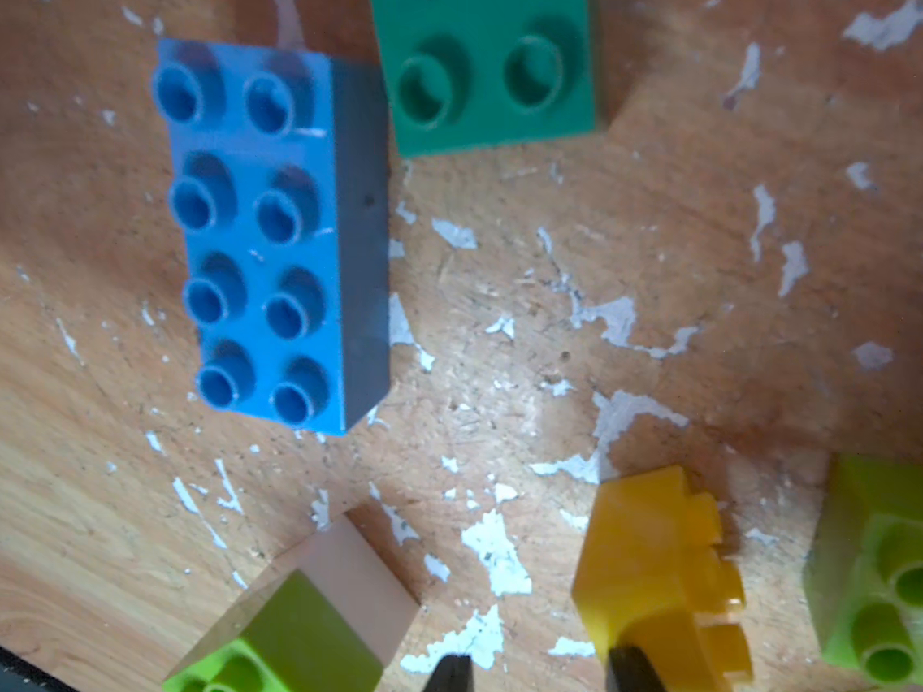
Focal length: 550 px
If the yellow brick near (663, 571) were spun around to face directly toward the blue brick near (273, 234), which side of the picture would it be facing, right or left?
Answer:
Left
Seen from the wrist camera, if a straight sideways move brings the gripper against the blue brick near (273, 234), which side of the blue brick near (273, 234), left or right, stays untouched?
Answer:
Left
